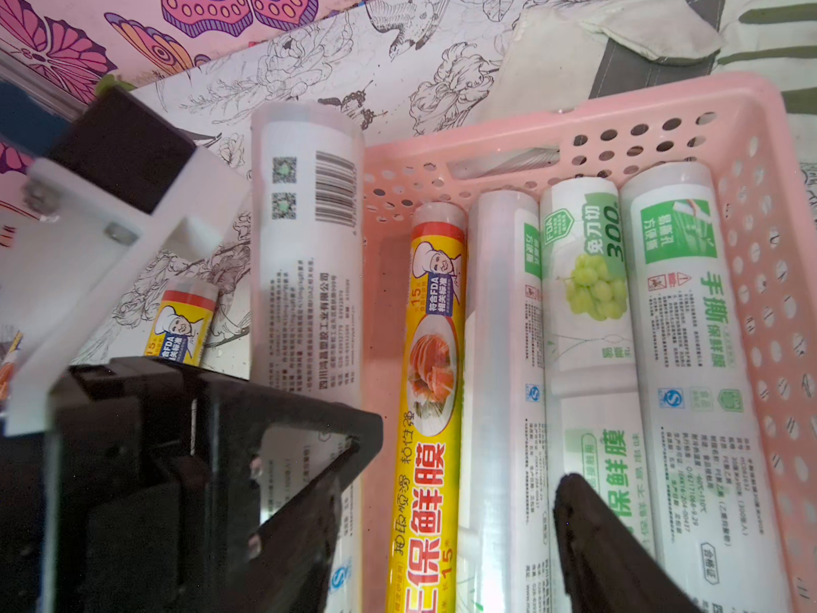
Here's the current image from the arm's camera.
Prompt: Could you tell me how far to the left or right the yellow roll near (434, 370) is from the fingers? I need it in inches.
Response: left 0.4 inches

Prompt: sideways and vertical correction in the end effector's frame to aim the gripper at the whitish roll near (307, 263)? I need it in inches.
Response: left 2.2 inches, up 1.6 inches

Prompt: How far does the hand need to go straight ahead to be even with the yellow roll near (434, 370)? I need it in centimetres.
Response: 10.9 centimetres

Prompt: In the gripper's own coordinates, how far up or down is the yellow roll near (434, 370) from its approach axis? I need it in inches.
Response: down 1.7 inches

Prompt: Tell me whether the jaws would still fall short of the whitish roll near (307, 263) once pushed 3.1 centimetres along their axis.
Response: yes

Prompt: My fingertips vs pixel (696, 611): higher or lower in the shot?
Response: higher

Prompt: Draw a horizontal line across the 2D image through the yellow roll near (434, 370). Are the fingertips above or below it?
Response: below

